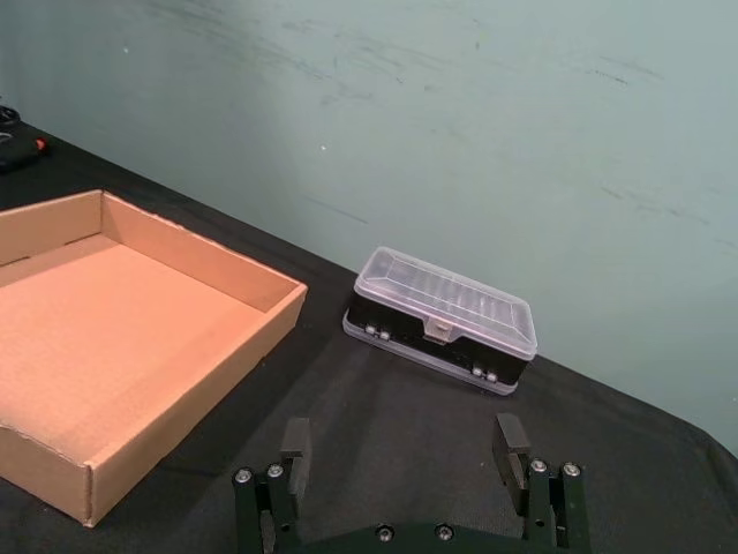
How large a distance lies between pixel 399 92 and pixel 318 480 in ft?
1.849

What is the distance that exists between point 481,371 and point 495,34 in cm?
46.0

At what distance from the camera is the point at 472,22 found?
1.956 feet

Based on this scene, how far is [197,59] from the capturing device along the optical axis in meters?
0.749

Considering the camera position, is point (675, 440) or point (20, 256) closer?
point (20, 256)

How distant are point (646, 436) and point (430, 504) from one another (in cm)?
24.3

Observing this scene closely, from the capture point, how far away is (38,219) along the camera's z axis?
0.334m

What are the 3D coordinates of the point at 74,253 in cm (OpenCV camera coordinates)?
(-23.4, -2.0, 35.8)

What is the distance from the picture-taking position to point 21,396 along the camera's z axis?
239 mm

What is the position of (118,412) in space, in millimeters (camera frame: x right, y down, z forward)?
(-138, 75, 249)

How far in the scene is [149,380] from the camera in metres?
0.276

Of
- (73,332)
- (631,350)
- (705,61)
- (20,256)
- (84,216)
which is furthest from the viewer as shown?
(631,350)

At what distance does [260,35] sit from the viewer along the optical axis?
2.294 feet

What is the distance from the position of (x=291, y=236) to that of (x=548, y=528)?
73.2 cm

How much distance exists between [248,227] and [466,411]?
29.6 centimetres

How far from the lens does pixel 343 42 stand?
661 millimetres

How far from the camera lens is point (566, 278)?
26.57 inches

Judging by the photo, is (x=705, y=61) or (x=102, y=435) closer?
(x=102, y=435)

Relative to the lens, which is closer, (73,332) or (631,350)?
(73,332)

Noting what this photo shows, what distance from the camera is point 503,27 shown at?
0.586m

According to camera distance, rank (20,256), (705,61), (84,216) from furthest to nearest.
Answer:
(705,61)
(84,216)
(20,256)

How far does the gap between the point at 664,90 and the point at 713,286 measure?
27.0cm

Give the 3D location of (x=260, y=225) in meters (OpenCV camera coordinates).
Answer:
(-0.196, -0.095, 0.825)
